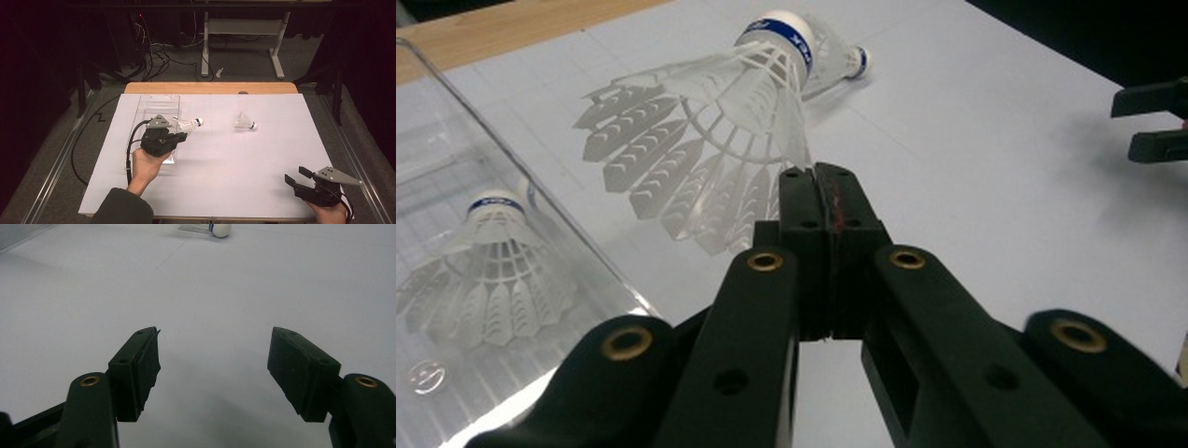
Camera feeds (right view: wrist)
### what depth is the point at (708, 411) at
[cm] No need to be exact. Say it as you would aloud.
Five centimetres.

### The point at (715, 412): more than 3 centimetres from the lens or not? Return a boolean.
True

### Give the depth of the point at (727, 329) relative to the camera. [cm] No need to be exact. Say it as you would aloud.
Six centimetres.

